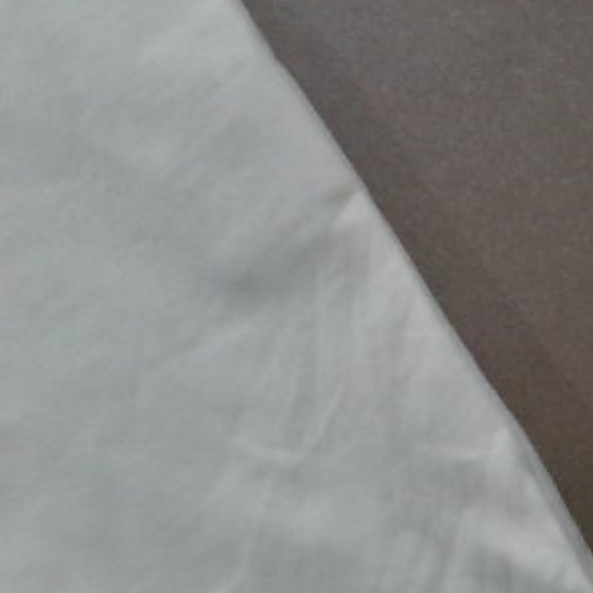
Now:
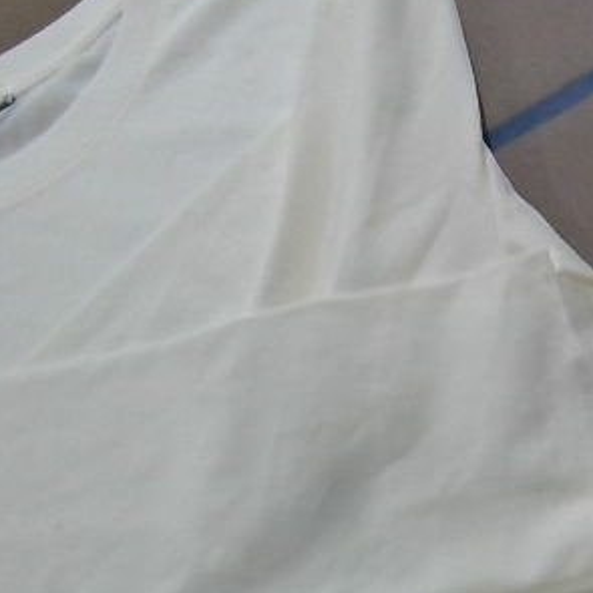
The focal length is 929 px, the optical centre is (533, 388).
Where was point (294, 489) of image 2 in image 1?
out of view
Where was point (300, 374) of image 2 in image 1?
out of view
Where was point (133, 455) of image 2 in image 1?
out of view
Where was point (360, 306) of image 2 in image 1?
out of view
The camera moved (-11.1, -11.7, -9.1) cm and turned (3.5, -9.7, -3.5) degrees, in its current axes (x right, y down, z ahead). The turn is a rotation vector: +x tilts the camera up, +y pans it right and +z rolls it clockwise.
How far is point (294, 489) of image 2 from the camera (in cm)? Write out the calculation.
Same point in image 1: out of view, so can't triangulate
Depth ≈ 32.0 cm
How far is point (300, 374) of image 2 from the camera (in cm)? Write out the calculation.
Same point in image 1: out of view, so can't triangulate
Depth ≈ 33.7 cm
